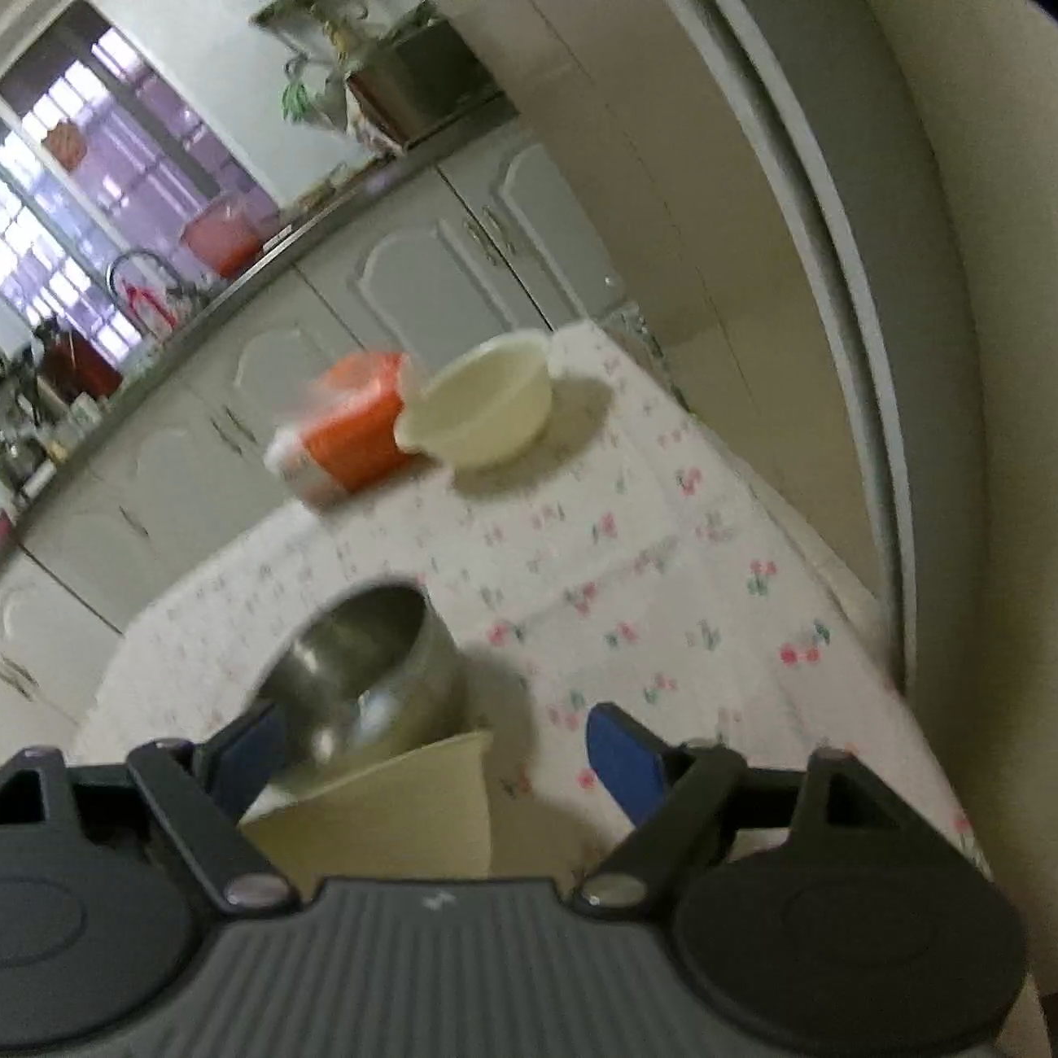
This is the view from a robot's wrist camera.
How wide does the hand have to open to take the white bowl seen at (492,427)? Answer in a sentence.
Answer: From the image, the width of the white bowl seen at (492,427) is estimated at 84 mm.
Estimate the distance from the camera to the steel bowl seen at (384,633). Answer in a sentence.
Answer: The camera is separated from the steel bowl seen at (384,633) by 208 mm.
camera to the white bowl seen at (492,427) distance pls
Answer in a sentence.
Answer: Measured from the camera, the white bowl seen at (492,427) is 320 mm away.
